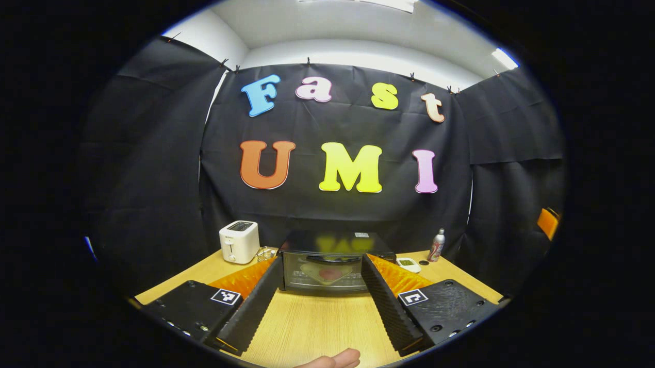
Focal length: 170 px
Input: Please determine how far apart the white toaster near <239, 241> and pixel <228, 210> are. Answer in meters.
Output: Roughly 0.40 meters
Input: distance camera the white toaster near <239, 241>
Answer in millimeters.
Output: Roughly 531 millimeters
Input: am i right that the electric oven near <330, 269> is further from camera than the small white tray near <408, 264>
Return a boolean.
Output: False
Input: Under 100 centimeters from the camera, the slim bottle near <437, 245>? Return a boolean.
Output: True
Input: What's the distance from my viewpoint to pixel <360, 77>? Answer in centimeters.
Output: Roughly 93 centimeters
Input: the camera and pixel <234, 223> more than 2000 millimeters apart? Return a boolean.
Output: False
